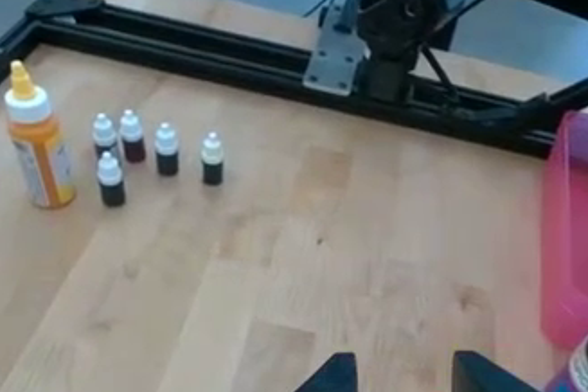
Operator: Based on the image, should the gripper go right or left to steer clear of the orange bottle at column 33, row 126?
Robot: Right
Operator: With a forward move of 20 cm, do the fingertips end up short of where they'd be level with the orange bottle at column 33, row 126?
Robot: Yes
